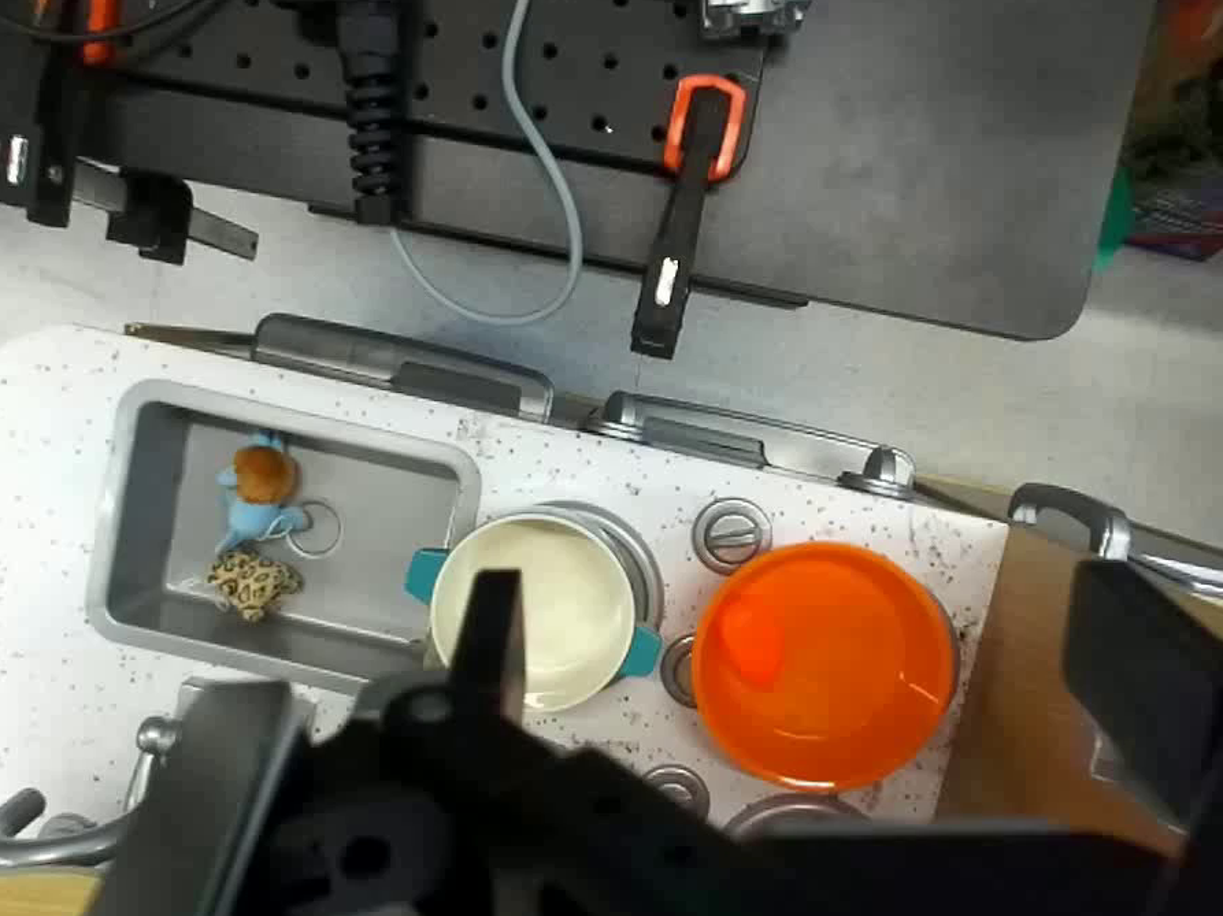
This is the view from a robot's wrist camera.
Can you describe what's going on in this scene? A robot gripper hangs over what looks like a toy kitchen with a speckled white counter, where a pale pot and an orange bowl sit beside a basin holding two small soft toys. Beyond a strip of floor there is a dark table with a perforated black board, clamps and cables.
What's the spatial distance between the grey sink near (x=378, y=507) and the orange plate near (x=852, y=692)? 36.4 centimetres
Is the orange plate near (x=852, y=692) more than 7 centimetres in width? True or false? true
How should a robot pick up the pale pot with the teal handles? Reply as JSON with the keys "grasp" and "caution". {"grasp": "Close the gripper on one of the teal handles, or pinch the rim from above, then lift slowly.", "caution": "Keep the pot level and avoid bumping the orange bowl beside it."}
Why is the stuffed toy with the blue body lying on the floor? It isn't on the floor; the blue-bodied toy is lying in the basin.
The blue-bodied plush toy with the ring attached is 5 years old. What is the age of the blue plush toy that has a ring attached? The blue plush toy is 5 years old.
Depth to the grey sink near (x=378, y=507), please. 74.4 centimetres
